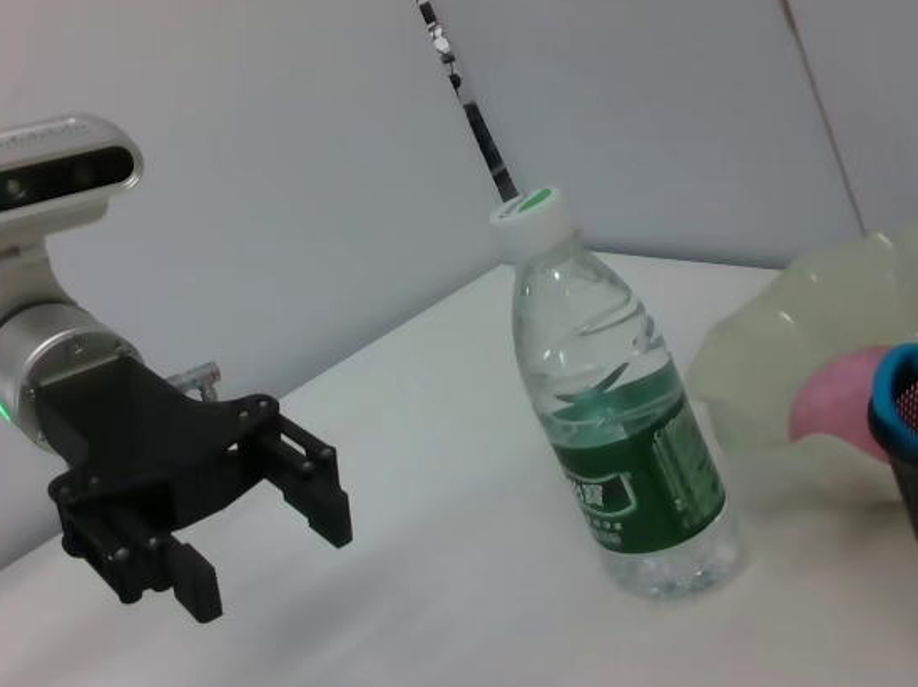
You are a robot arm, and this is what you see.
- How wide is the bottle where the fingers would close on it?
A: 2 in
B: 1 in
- A
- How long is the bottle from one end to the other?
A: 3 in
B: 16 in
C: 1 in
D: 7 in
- D
